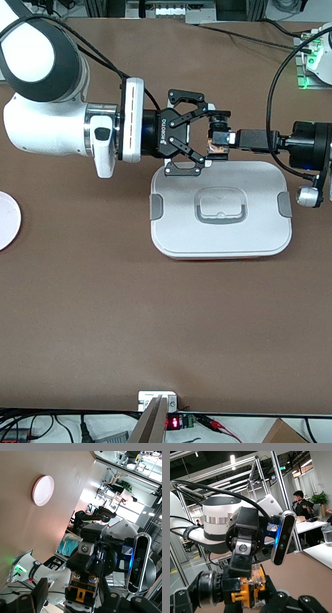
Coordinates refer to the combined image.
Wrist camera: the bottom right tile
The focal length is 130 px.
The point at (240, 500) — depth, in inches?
10.6 inches

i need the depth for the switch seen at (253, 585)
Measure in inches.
4.5 inches

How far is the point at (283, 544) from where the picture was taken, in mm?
228 millimetres

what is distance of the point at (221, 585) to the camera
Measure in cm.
11.7 centimetres

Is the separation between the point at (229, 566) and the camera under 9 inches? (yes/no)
yes

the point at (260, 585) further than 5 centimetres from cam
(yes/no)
yes

